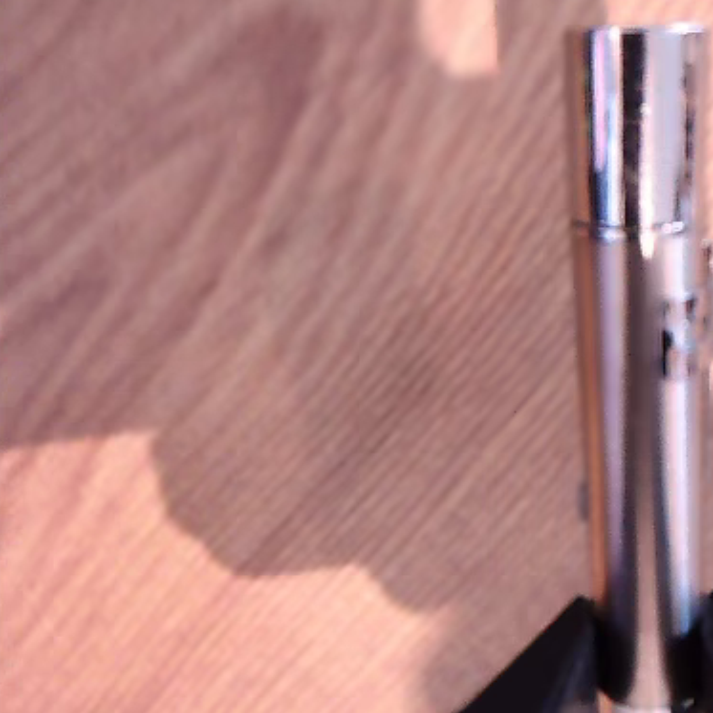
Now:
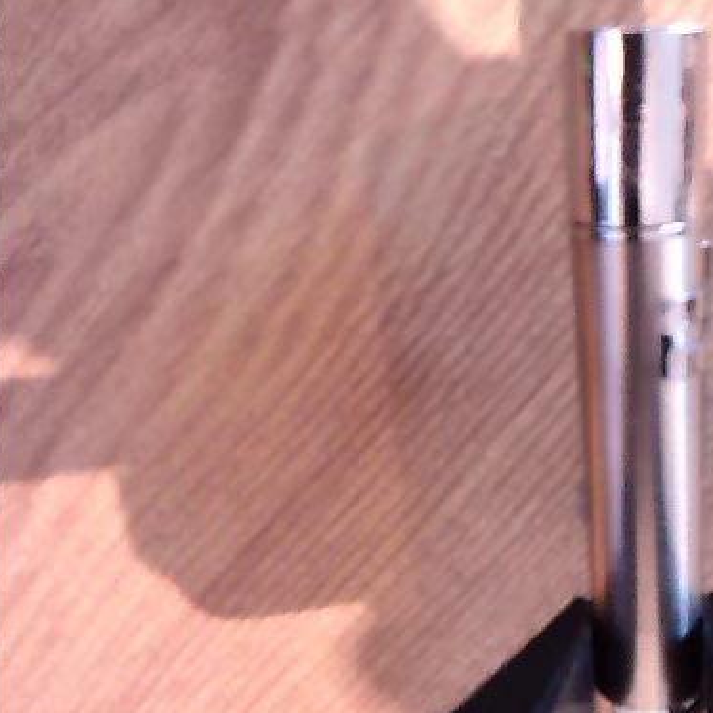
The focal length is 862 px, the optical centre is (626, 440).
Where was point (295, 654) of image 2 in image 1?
[309, 639]
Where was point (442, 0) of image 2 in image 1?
[447, 62]
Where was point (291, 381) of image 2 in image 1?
[312, 388]
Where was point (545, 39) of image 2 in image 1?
[535, 92]
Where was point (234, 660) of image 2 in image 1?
[254, 643]
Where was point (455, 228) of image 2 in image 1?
[457, 254]
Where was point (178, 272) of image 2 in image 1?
[217, 292]
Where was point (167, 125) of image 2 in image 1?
[212, 166]
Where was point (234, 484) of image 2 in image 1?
[259, 480]
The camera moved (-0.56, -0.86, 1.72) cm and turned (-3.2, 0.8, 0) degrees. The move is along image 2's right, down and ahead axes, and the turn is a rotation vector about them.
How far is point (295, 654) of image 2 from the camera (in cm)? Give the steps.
In image 1: (309, 639)
Lens distortion: small
Corrected for the turn = (309, 639) rotated by (3.2, -0.8, 0) degrees = (299, 590)
Disparity in y = 590 - 654 = -64 px
Pixels from centre = 590 - 440 = 150 px
Depth = (focal length * move down - pixels from centre * move ahead) / disparity = (862 * (-0.86) - 150 * 1.72) / (-64) = (-741.32 - 258) / (-64) = -999.32 / (-64) = 15.6 cm
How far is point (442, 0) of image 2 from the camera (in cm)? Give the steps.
In image 1: (447, 62)
Lens distortion: small
Corrected for the turn = (447, 62) rotated by (3.2, -0.8, 0) degrees = (429, 2)
Disparity in x = 429 - 442 = -13 px
Pixels from centre = 429 - 626 = -197 px
Depth = (focal length * move right - pixels from centre * move ahead) / disparity = (862 * (-0.56) - (-197) * 1.72) / (-13) = (-482.72 - (-338.84)) / (-13) = -143.88 / (-13) = 11.1 cm
